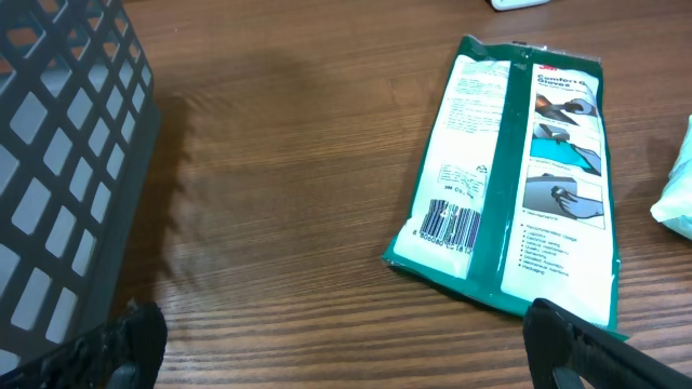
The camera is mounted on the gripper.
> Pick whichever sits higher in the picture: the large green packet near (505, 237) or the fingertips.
the large green packet near (505, 237)
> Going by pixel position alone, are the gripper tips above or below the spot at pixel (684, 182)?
below
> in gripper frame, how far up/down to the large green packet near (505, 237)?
2.0 inches down
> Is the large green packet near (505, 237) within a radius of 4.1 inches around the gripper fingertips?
no
